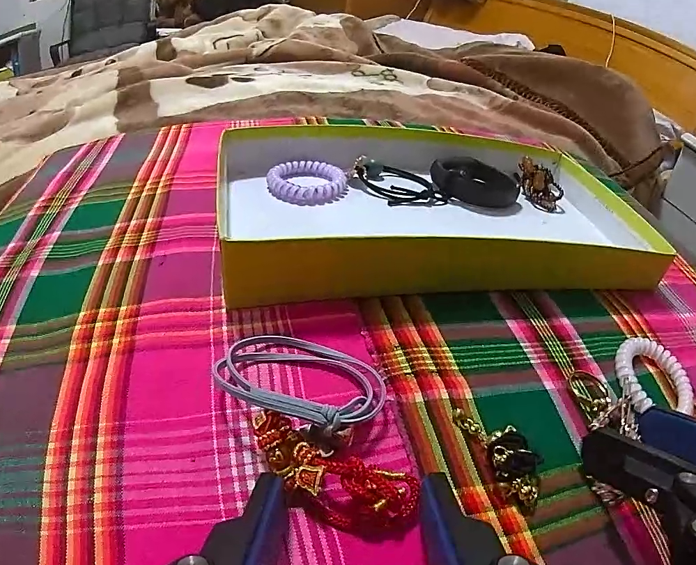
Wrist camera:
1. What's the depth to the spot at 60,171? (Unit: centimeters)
Depth: 29 centimeters.
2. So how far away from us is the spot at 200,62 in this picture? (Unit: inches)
The depth is 36 inches.
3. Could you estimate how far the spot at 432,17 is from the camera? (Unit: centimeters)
About 181 centimeters.
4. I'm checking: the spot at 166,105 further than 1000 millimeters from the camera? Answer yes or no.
No
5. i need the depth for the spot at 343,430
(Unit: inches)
5 inches.
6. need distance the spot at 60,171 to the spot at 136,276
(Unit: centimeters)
It's about 19 centimeters.
